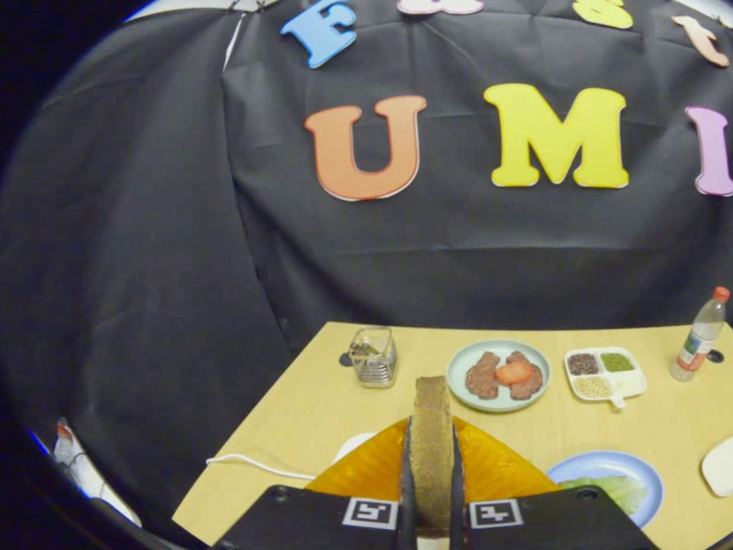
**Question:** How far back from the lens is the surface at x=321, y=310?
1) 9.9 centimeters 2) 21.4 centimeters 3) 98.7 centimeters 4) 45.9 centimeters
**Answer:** 3

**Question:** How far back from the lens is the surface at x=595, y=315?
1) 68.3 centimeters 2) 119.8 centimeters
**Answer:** 1

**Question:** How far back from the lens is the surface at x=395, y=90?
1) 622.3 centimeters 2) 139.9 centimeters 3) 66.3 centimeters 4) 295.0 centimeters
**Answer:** 3

